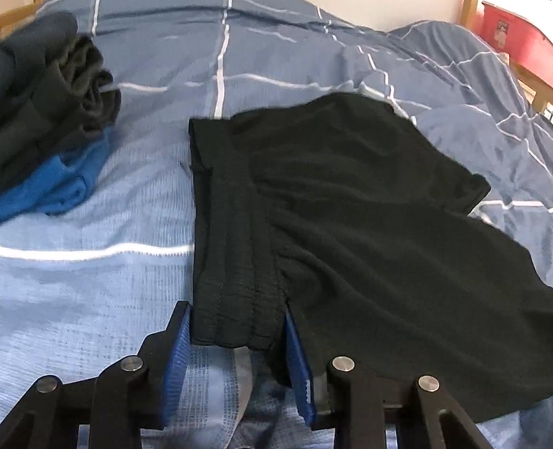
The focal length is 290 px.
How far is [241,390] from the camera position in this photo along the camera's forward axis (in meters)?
0.130

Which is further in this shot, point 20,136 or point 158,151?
point 158,151

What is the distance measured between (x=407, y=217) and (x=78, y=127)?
260 millimetres

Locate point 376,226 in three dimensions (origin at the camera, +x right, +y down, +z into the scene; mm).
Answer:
(75, 1, 210)

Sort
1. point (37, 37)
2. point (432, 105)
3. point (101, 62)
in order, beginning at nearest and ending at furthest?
point (37, 37) < point (101, 62) < point (432, 105)

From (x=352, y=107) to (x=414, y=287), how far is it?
0.245 meters

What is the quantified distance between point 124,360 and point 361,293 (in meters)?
0.134

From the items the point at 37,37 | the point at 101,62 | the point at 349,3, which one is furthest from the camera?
the point at 349,3

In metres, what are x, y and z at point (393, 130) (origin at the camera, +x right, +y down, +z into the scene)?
(0.144, -0.114, 0.324)

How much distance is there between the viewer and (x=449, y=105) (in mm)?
471

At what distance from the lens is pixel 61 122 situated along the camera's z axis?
14.9cm

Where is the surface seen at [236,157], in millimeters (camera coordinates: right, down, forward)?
(-32, -55, 235)

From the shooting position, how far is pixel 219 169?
0.217 meters

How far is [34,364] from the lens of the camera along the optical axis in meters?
0.105

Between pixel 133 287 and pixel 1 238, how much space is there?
12.8 cm

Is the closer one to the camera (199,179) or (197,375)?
(197,375)

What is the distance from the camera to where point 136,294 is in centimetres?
15.7

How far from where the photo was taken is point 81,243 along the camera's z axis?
6.82 inches

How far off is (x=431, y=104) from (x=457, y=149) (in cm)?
16.1

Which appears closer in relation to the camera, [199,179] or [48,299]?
[48,299]

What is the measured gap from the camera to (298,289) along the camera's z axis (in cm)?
15.8

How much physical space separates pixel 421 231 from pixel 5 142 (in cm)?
31.7

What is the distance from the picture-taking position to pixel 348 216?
0.212 metres
